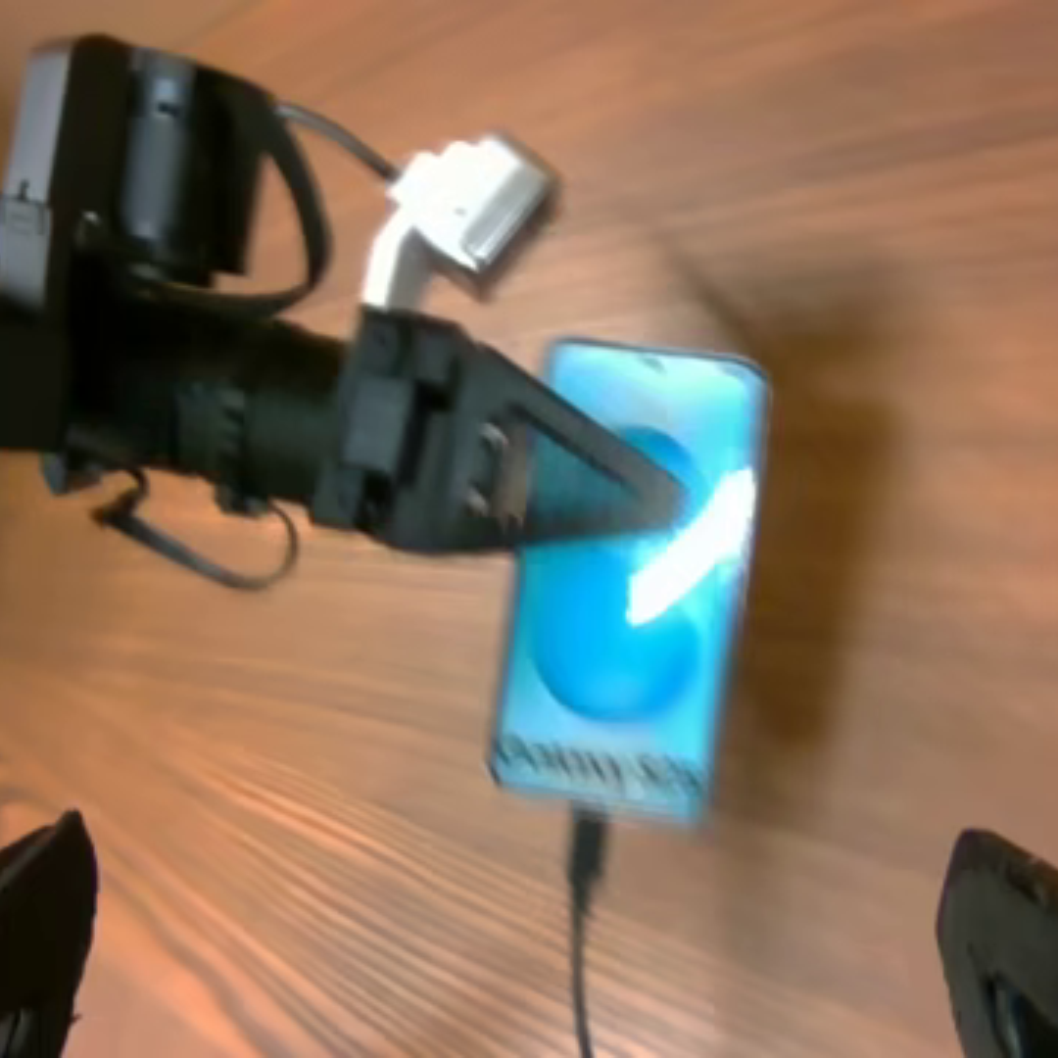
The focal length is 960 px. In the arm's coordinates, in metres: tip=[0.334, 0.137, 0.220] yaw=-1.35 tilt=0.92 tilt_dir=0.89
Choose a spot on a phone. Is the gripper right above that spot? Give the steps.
Phone: at (627, 601)
Where the gripper would land: (1039, 805)
Offset right in the image ≈ -0.095 m
Offset up in the image ≈ 0.060 m
Image right, in the arm's axes = (cos(yaw), sin(yaw)) = (cos(-1.35), sin(-1.35)) = (0.219, -0.976)
Image up, in the arm's axes = (-sin(yaw), cos(yaw)) = (0.976, 0.219)
Move = offset right × image right + offset up × image up = -0.095 × (0.219, -0.976) + 0.060 × (0.976, 0.219) = (0.038, 0.106) m
Goal = tip + move = (0.334, 0.137) + (0.038, 0.106) = (0.372, 0.243) m
Distance to move = √(0.038² + 0.106²) = 0.113 m
Lined up (within 0.02 m)? 0.113 ≥ 0.02, so no
